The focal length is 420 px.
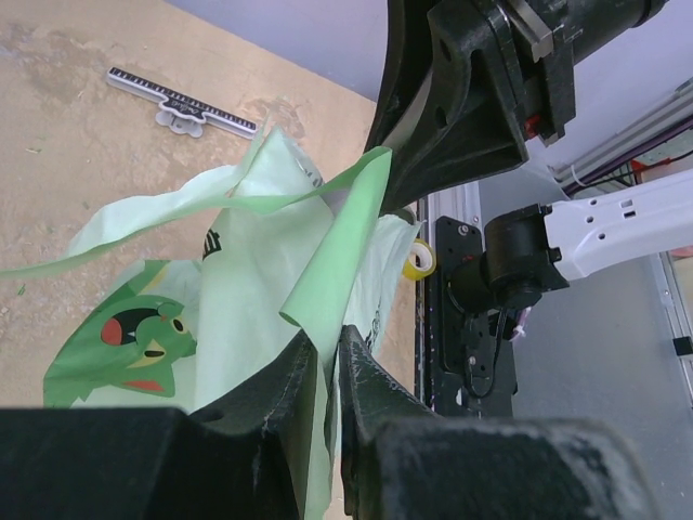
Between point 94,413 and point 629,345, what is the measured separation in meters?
0.778

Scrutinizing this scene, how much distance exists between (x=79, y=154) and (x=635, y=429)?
74.9cm

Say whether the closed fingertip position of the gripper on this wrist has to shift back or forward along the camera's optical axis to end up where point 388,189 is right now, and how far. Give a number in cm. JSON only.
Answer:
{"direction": "forward", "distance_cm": 6.7}

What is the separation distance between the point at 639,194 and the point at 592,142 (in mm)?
395

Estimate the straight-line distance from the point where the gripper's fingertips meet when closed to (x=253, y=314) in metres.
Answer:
0.056

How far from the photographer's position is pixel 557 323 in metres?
0.589

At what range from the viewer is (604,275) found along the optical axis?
2.275 ft

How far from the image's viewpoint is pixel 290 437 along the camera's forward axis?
0.249ft

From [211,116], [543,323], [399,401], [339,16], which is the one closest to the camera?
[399,401]

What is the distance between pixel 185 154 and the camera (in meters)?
0.420

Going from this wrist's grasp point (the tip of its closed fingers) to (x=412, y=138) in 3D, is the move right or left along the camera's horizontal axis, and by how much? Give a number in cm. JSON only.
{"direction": "right", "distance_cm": 3.5}

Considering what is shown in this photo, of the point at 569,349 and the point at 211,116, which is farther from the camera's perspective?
the point at 569,349

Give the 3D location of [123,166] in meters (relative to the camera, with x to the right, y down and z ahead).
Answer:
(-0.211, -0.090, 0.386)

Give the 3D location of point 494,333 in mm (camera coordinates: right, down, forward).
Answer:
(174, 85, 515)

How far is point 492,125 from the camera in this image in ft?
0.595

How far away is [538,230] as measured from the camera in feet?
1.283

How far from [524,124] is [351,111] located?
0.416 metres

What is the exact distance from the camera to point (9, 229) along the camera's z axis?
1.061 ft

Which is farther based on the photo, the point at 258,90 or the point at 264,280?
the point at 258,90

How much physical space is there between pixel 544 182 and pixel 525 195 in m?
0.069

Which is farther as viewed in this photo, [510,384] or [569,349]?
[569,349]

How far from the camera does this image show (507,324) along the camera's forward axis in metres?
0.531

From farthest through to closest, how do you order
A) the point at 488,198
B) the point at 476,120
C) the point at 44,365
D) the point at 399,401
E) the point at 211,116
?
1. the point at 488,198
2. the point at 211,116
3. the point at 44,365
4. the point at 476,120
5. the point at 399,401

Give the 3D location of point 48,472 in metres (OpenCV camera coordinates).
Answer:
(-0.022, 0.015, 0.031)

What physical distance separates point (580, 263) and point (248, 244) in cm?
30.3

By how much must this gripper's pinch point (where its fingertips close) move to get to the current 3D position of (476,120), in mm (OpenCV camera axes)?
(62, -86, 31)

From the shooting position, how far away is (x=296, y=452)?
0.084 m
